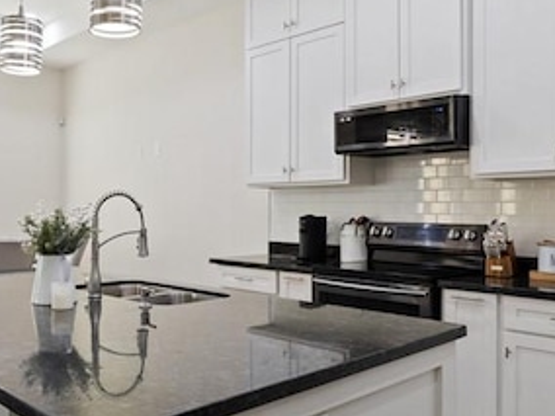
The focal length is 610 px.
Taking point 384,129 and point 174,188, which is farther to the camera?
point 174,188

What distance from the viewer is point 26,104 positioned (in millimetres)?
6849

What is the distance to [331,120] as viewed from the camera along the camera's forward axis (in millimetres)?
3961

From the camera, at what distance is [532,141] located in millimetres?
3143

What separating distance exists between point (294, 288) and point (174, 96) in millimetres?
2622

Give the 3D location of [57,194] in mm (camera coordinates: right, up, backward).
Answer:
(-2719, 169, -7156)

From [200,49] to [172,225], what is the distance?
162 centimetres

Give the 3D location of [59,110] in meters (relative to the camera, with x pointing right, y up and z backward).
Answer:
(-2.70, 1.21, -7.18)

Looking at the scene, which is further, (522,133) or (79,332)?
(522,133)

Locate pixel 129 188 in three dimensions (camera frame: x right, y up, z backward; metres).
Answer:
(-1.56, 0.20, -6.18)

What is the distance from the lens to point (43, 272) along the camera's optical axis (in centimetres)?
207

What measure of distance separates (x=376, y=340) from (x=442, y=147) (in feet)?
6.38

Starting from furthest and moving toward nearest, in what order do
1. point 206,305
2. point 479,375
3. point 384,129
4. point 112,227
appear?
point 112,227
point 384,129
point 479,375
point 206,305

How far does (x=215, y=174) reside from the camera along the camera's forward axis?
522 centimetres

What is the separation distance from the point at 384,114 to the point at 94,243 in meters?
2.04

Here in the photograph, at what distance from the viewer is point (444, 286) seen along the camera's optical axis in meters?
3.11

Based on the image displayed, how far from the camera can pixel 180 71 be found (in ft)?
18.3

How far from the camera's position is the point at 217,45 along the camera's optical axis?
5.21 metres

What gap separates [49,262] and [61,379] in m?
0.92

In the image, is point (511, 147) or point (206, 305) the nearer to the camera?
point (206, 305)

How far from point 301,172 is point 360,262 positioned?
2.36ft

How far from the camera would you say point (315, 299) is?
11.9ft

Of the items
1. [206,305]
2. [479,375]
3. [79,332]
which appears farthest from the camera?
[479,375]
